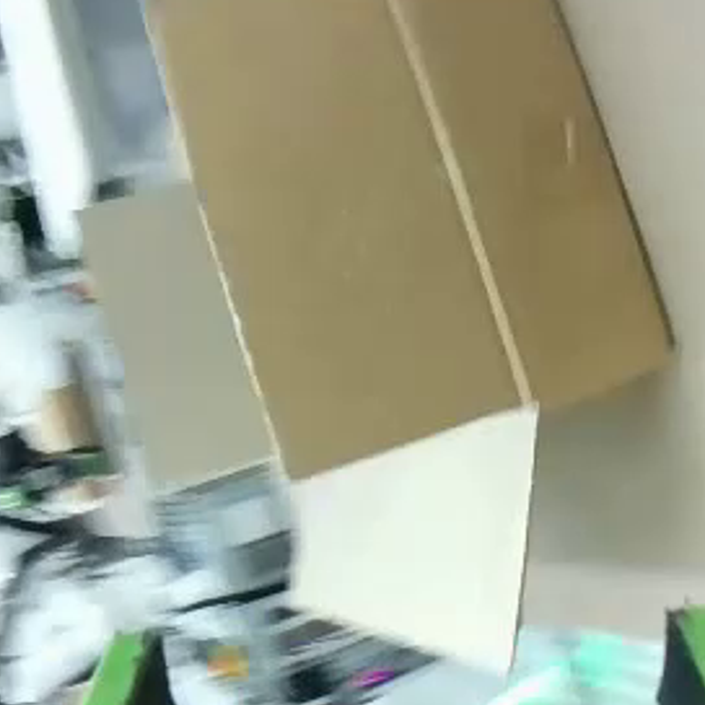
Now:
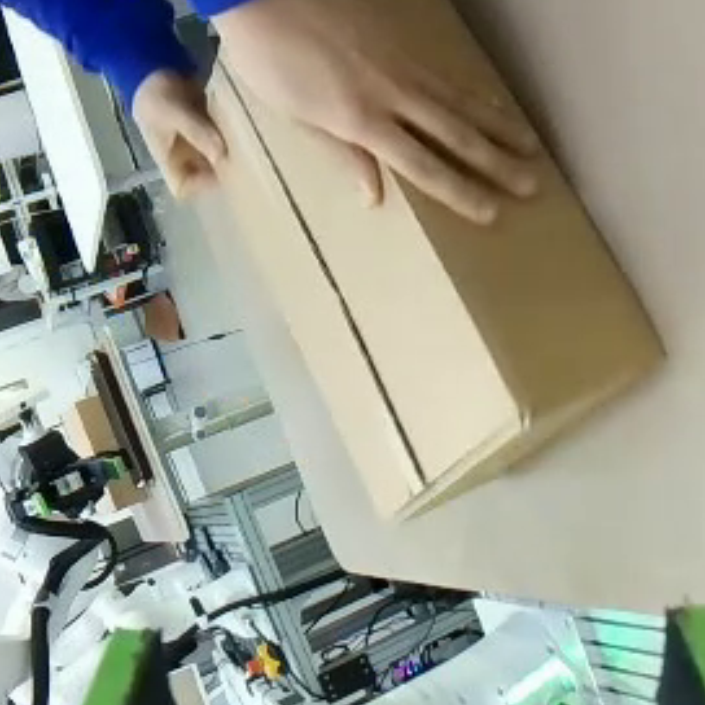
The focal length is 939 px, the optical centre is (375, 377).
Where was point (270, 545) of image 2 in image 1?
[241, 544]
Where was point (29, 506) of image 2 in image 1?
[4, 499]
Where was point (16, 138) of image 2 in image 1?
out of view
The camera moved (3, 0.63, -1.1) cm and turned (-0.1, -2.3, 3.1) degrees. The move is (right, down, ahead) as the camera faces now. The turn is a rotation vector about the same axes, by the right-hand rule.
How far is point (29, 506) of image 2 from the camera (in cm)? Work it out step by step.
Match in image 1: (4, 499)
Lens distortion: too large to triangulate
Depth ≈ 107.8 cm
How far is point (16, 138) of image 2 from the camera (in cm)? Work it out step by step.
Match in image 1: out of view, so can't triangulate
Depth ≈ 457.6 cm
